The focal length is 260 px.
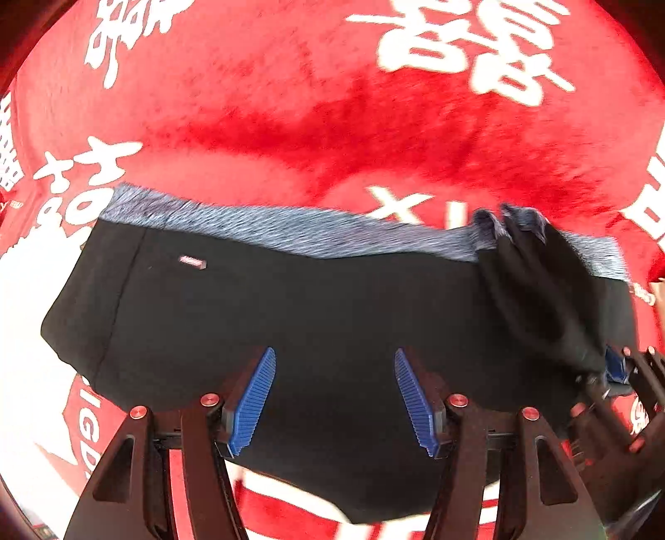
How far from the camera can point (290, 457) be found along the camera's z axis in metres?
0.124

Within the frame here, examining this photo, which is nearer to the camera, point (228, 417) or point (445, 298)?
point (228, 417)

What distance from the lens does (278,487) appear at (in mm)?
137

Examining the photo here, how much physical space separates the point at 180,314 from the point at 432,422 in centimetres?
17.0

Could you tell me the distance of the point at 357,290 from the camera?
0.561ft

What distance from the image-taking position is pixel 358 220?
0.194m

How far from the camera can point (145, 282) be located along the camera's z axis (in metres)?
0.159

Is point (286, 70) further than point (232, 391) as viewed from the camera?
Yes

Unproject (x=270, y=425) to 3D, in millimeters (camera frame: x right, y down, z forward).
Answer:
(-39, 86, 134)

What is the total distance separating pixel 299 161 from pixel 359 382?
0.733ft

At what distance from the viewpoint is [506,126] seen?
15.6 centimetres

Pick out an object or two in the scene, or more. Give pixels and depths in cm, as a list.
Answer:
- black pants (290, 316): 17.0 cm
- red blanket (332, 125): 20.6 cm

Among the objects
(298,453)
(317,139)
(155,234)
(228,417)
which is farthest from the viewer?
(317,139)

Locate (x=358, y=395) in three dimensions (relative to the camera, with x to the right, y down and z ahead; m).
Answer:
(0.015, 0.068, 0.144)

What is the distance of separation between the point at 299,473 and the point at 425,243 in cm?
17.3

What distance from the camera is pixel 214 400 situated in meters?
0.074

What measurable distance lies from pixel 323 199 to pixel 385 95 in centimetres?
12.0

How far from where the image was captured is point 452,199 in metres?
0.227
